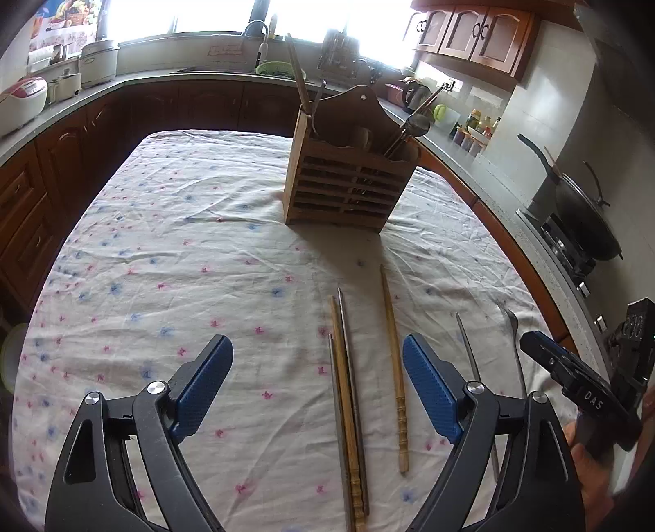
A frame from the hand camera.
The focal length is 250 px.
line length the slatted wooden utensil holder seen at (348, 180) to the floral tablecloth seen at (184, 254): 0.204 m
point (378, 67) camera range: 1.261 m
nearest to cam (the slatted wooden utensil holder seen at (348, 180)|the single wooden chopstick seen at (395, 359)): the single wooden chopstick
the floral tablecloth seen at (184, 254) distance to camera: 0.244 m
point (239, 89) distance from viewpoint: 1.020 m
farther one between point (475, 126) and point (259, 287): point (475, 126)
